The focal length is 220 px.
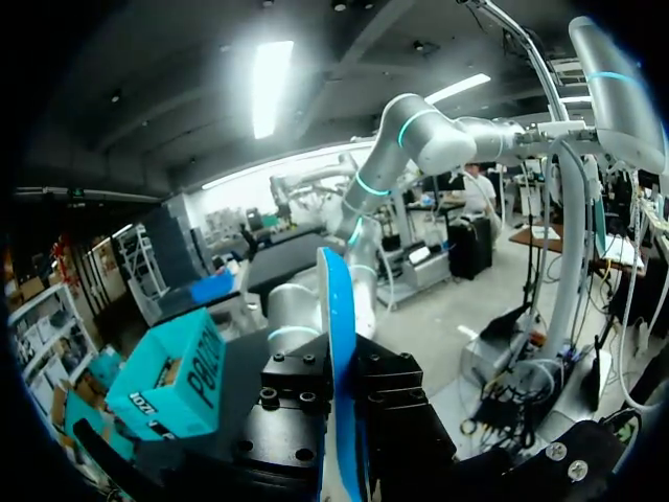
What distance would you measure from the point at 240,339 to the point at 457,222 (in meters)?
2.03

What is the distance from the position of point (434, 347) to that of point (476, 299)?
0.67 meters

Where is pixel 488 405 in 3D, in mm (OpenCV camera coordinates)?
(681, 679, 673)

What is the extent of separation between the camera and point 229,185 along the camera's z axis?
431.0 cm

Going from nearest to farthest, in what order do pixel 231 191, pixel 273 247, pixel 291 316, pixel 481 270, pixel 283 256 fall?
pixel 291 316, pixel 283 256, pixel 481 270, pixel 273 247, pixel 231 191

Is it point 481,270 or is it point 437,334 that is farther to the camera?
point 481,270

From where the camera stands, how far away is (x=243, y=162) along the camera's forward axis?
4176 mm

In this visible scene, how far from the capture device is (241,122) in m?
3.13

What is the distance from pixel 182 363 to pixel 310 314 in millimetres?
318

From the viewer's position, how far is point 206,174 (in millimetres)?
3973

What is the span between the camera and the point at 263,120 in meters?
2.30

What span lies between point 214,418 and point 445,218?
226.6 cm

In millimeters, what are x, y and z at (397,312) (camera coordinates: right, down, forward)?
(497, 474, 1843)

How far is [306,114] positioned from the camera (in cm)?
335.4

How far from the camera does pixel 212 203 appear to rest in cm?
428.5

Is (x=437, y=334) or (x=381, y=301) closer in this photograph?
(x=437, y=334)

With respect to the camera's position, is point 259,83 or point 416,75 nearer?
point 259,83

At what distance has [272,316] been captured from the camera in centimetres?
39.8

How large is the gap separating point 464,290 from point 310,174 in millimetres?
1651

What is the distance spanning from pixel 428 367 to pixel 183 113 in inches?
156.26

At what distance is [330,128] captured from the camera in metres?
4.51

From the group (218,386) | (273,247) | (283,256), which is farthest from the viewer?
(273,247)

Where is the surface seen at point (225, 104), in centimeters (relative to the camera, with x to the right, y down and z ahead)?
(-168.6, -224.6, 232.9)
